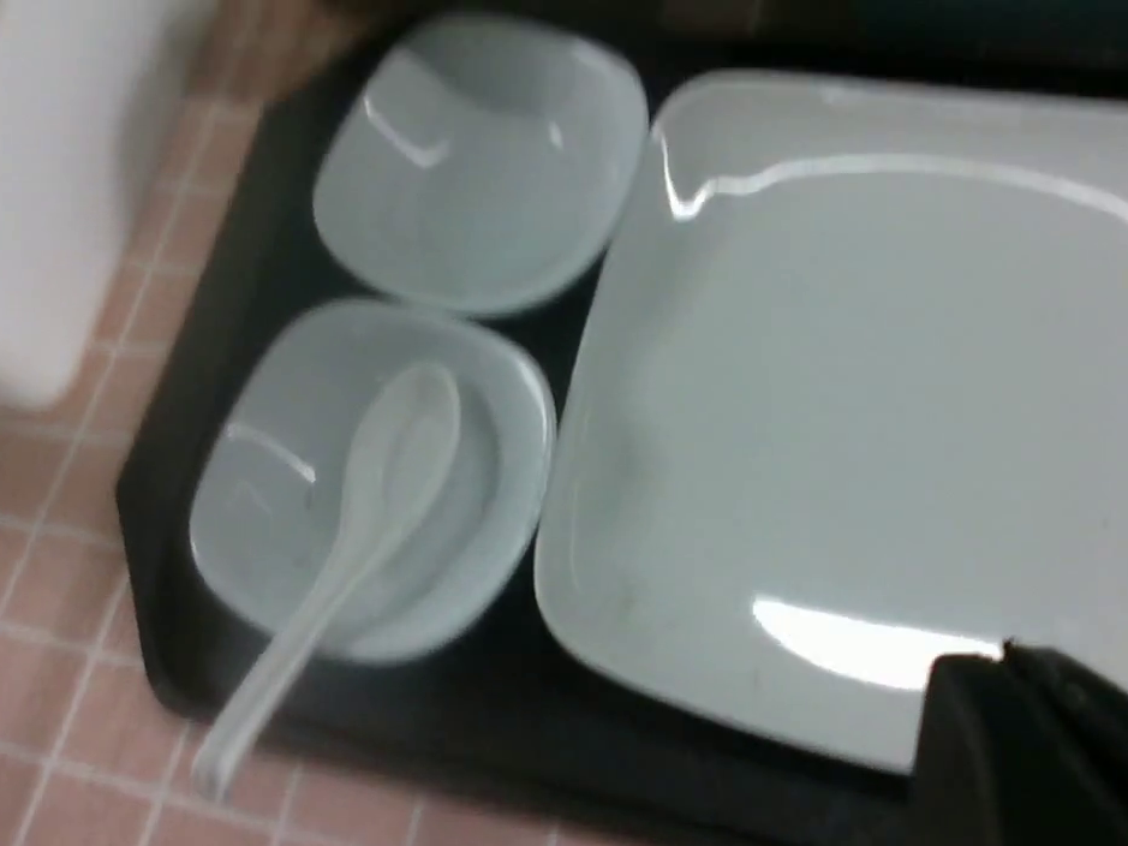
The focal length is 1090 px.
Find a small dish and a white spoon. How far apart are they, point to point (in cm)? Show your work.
Small dish: at (479, 164), depth ≈ 49.5 cm
White spoon: at (411, 424), depth ≈ 45.2 cm
Offset across the image ≈ 12.2 cm
Depth offset = 49.5 - 45.2 = 4.3 cm
Straight-line distance = √(offset across the image² + depth offset²) = √(12.2² + 4.3²) = 12.9 cm
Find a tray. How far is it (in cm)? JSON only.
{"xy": [496, 722], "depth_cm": 39.7}
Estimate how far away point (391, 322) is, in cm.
47.0
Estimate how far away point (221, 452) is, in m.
0.440
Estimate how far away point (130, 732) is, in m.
0.422
